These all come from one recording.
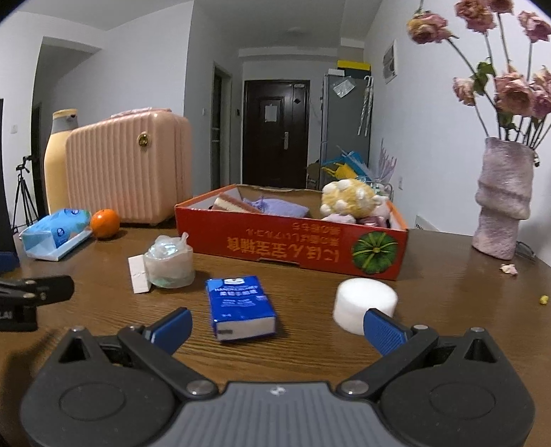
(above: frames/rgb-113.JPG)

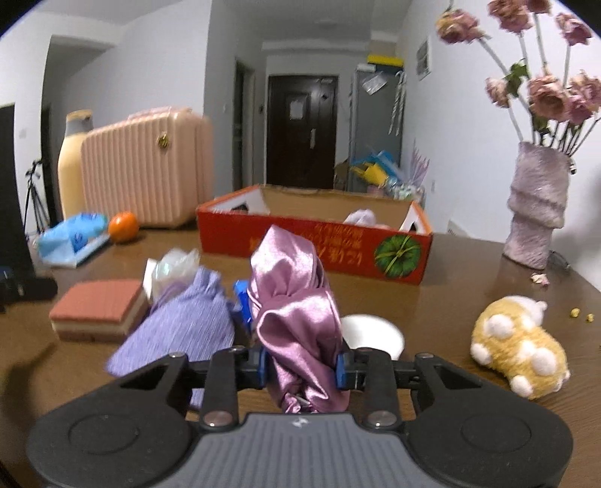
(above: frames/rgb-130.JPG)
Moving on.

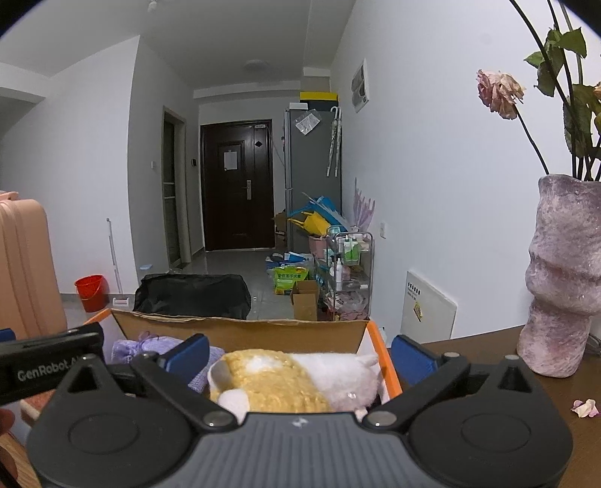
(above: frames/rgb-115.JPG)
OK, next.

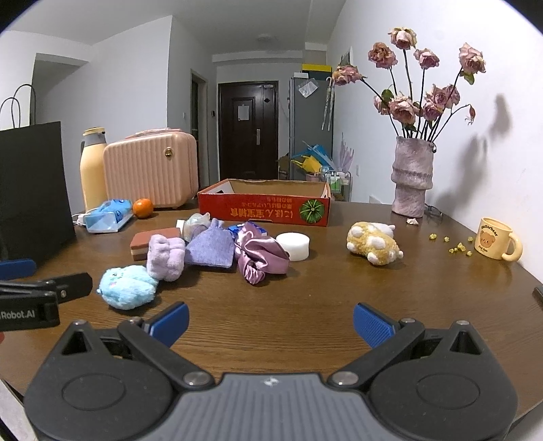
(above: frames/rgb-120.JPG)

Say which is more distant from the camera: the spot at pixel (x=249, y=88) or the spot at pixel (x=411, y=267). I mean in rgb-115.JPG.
The spot at pixel (x=249, y=88).
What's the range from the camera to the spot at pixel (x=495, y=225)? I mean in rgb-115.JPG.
62.8 cm.
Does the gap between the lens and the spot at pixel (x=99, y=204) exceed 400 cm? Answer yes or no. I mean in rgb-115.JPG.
No.
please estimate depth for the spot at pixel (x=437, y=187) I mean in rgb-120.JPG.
80.7 cm.
